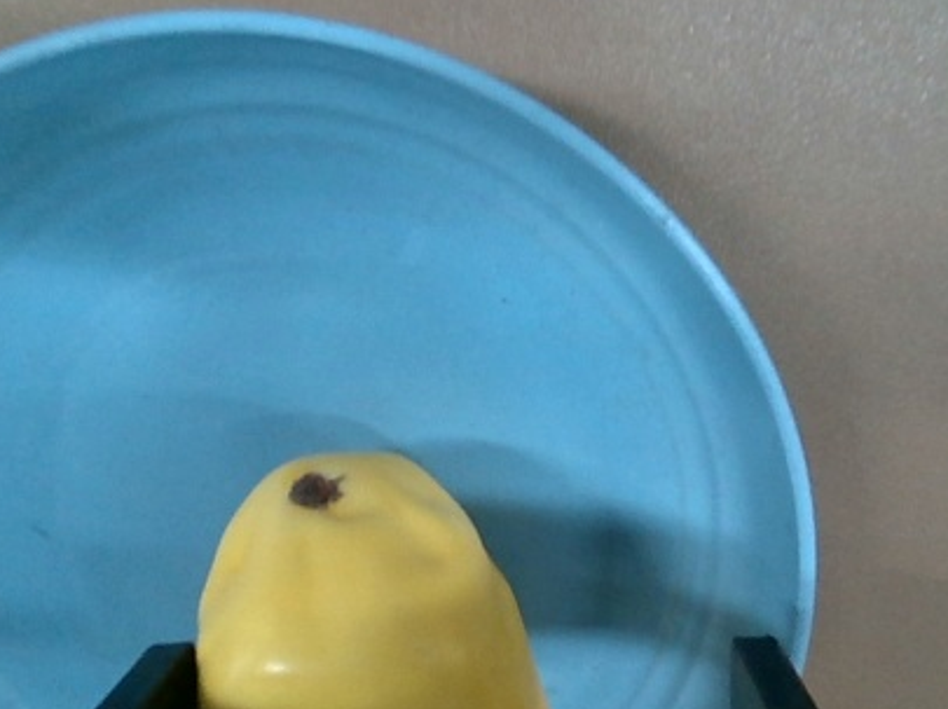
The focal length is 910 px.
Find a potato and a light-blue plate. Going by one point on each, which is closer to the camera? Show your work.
Potato: at (373, 686), depth ~ 13.0 cm
Light-blue plate: at (246, 256), depth ~ 16.7 cm
Compare the depths: 13.0 < 16.7
Closer to the camera: potato
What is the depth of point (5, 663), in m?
0.191
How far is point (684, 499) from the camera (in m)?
0.168
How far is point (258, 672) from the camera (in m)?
0.131
